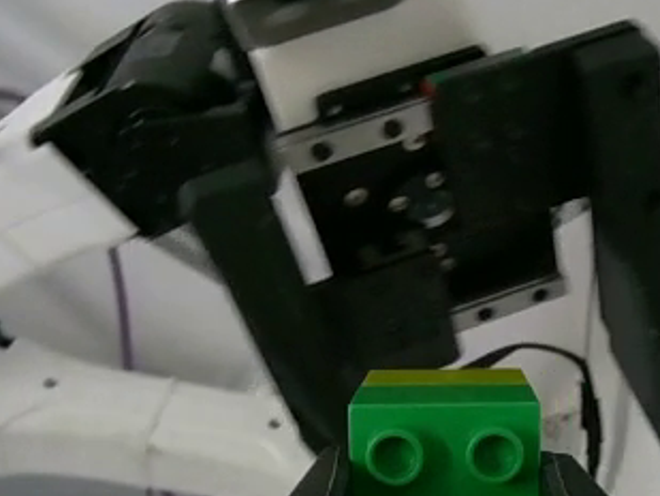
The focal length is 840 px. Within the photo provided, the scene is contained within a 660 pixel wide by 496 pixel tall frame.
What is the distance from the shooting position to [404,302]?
259 millimetres

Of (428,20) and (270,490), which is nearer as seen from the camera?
(428,20)

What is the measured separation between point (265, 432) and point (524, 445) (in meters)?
0.357

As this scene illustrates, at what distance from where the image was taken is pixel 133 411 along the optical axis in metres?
0.468

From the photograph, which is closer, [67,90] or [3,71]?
[67,90]

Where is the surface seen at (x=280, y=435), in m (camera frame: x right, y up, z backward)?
(-0.027, -0.105, -0.472)

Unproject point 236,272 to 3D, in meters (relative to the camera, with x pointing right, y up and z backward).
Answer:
(-0.023, -0.007, -0.221)

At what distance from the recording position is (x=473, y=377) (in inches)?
5.78

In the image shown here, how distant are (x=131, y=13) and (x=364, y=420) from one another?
0.676 m

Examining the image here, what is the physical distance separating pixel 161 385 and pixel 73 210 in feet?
0.531

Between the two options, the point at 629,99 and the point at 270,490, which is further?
the point at 270,490

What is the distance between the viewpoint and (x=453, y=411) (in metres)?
0.131

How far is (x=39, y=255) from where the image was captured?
0.373 meters

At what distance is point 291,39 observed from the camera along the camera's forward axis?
22.1cm

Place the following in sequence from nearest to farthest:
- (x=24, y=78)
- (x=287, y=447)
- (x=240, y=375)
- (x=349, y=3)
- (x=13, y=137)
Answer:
1. (x=349, y=3)
2. (x=13, y=137)
3. (x=287, y=447)
4. (x=24, y=78)
5. (x=240, y=375)

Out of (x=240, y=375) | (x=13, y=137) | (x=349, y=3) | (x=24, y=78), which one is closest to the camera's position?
(x=349, y=3)

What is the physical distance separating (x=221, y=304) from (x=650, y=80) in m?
0.897

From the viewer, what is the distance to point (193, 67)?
31.6 centimetres

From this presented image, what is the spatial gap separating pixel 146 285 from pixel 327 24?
0.903m

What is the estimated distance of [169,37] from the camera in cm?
33.2

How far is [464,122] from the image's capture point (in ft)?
0.746

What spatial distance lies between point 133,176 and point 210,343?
0.838m

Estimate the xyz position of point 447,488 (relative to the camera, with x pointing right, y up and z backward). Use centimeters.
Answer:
(1.9, -3.8, -13.0)
